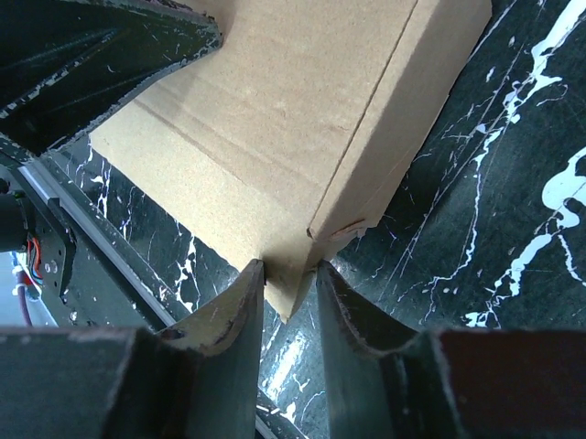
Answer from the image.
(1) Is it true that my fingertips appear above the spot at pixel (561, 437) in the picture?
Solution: yes
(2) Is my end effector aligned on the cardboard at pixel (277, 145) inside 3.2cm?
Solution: no
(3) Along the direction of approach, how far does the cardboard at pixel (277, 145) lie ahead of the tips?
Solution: 21mm
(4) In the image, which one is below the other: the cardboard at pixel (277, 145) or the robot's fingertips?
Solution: the robot's fingertips
